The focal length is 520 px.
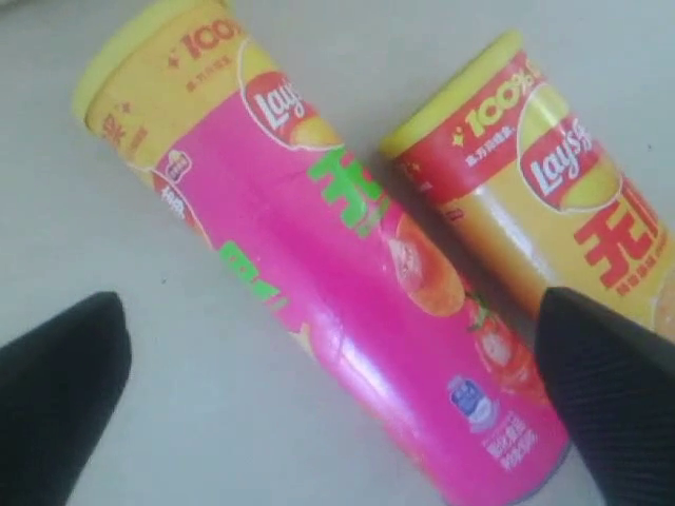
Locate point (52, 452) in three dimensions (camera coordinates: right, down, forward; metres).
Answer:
(-0.051, 0.040, 0.095)

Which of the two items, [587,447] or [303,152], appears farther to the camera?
[303,152]

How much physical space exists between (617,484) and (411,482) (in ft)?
0.54

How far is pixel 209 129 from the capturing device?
0.17 metres

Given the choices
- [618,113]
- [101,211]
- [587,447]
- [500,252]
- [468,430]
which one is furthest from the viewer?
[618,113]

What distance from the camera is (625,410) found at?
92mm

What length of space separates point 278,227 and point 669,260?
0.483 ft

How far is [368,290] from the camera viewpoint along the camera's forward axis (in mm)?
174

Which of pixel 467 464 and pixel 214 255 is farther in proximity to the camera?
pixel 214 255

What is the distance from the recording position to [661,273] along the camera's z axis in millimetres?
196

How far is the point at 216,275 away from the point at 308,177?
0.281 ft

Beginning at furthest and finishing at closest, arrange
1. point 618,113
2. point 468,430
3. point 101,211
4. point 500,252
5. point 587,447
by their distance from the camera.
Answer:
1. point 618,113
2. point 101,211
3. point 500,252
4. point 468,430
5. point 587,447

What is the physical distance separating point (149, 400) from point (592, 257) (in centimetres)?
19.1

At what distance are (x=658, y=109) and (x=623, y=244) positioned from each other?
128 millimetres

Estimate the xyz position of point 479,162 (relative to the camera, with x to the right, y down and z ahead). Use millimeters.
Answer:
(53, -24, 190)

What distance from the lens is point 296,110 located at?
182mm

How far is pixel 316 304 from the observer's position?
178mm

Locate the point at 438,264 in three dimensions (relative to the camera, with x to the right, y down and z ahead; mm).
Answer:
(37, 12, 184)

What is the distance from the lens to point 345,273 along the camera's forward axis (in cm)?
17.5

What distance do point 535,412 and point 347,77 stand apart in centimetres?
16.9

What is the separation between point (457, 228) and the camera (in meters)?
0.21

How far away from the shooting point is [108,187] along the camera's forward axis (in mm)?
234
